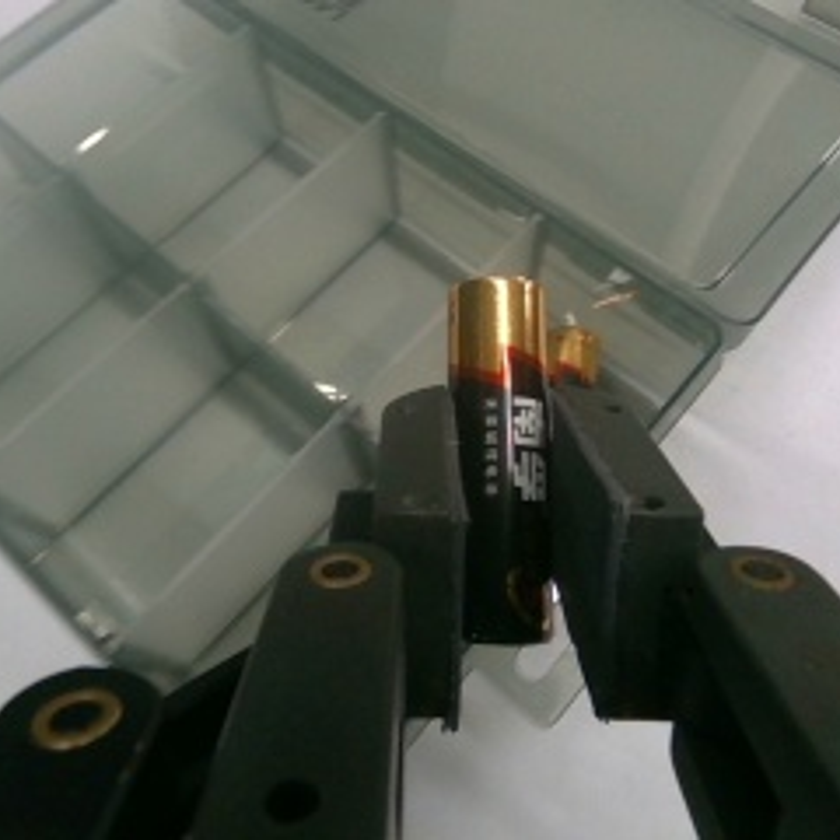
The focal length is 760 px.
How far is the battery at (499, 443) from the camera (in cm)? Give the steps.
True size ~ 4.4 cm
Endpoints: (494, 277), (506, 641)
Apparent size = sqrt((506 - 494)**2 + (641 - 277)**2) = 364 px
Depth = focal length * true size / apparent size = 760 * 4.4 / 364 = 9.2 cm
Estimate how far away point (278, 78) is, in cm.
21.4
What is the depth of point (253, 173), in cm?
23.2
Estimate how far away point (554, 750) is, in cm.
16.7
